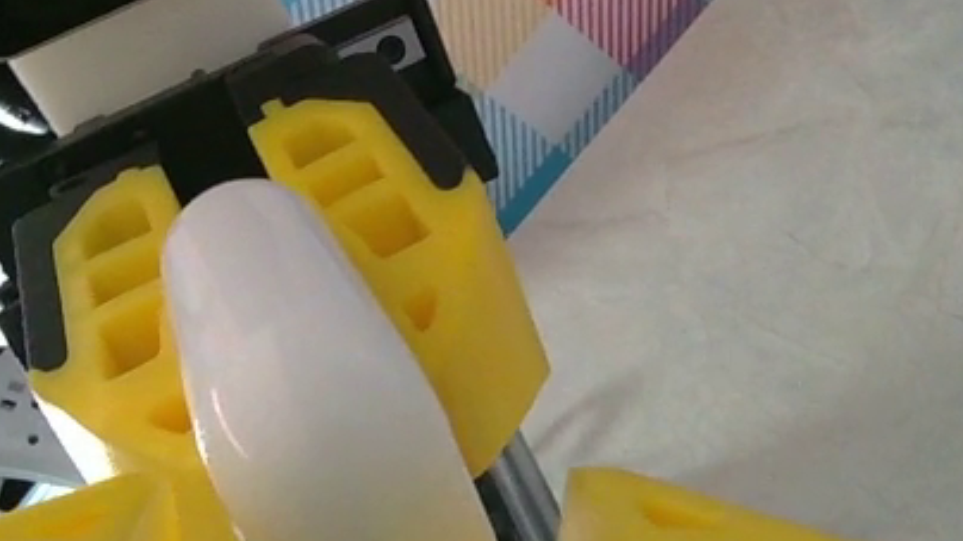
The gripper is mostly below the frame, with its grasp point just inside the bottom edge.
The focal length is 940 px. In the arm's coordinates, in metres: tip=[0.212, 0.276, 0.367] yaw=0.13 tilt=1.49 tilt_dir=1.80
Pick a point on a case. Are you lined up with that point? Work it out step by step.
Case: pixel (327, 425)
Going straight down, the gripper lands at: (366, 518)
Gap right in the image ≈ 0.010 m, after correcting for the viewing angle (in raw pixels, the point is left of the landing spot)
Gap up in the image ≈ -0.001 m
Image right, in the arm's axes = (cos(yaw), sin(yaw)) = (cos(0.13), sin(0.13)) = (0.992, 0.130)
Image up, in the arm's axes = (-sin(yaw), cos(yaw)) = (-0.130, 0.992)
Move = gap right × image right + gap up × image up = 0.010 × (0.992, 0.130) + (-0.001) × (-0.130, 0.992) = (0.010, 0.000) m
New position = tip + move = (0.212, 0.276) + (0.010, 0.000) = (0.222, 0.276) m
Length of the move = √(0.010² + 0.000²) = 0.010 m
Lined up (within 0.02 m)? 0.010 < 0.02, so yes
